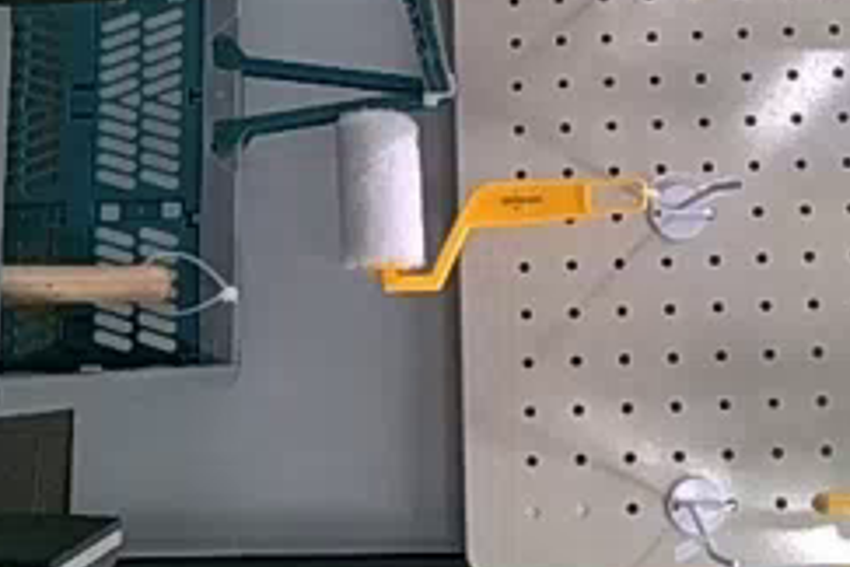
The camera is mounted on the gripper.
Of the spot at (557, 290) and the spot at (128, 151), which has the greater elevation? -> spot at (128, 151)
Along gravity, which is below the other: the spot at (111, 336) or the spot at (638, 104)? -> spot at (638, 104)
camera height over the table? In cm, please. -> 49.1
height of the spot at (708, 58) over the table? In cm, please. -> 3.2
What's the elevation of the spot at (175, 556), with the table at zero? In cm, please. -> 0.0
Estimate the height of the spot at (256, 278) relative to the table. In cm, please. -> 0.0
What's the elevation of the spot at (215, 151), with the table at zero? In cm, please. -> 12.3
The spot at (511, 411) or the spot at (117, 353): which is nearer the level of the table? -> spot at (511, 411)
